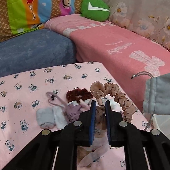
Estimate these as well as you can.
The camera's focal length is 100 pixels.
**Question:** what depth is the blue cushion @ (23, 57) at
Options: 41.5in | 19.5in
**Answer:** 19.5in

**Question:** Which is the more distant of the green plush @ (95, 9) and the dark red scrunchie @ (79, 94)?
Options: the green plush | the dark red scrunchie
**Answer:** the green plush

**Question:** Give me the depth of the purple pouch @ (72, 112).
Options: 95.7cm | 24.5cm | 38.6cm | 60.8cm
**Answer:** 24.5cm

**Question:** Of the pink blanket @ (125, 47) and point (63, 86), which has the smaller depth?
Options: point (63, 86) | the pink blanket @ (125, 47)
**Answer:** point (63, 86)

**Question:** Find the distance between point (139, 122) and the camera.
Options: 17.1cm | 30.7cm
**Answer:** 30.7cm

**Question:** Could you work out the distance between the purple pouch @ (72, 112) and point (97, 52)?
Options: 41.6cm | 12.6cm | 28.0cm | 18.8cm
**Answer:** 41.6cm

